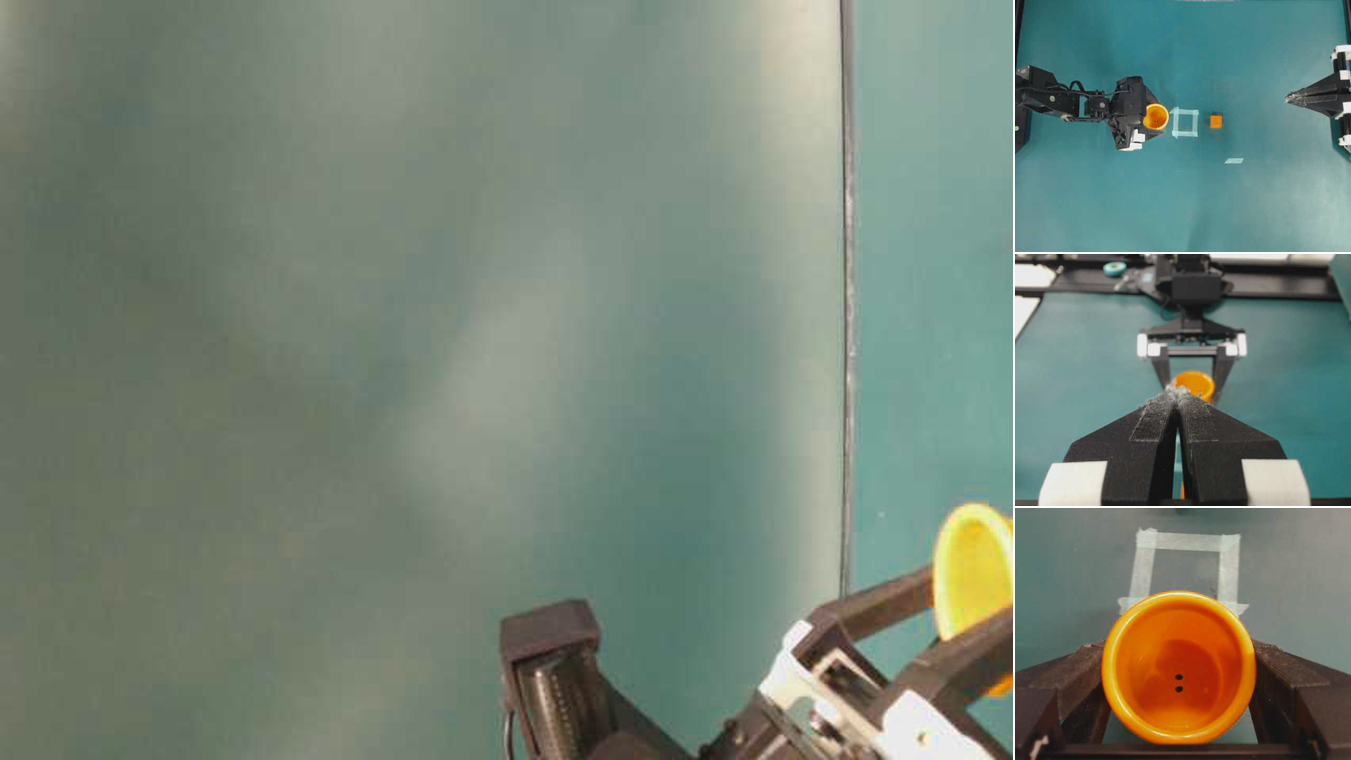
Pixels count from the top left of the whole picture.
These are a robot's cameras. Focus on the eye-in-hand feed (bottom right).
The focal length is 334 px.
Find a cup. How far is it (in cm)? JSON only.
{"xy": [1179, 668], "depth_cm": 15.3}
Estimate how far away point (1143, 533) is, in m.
0.208
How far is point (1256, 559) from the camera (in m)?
0.199
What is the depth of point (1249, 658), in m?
0.118
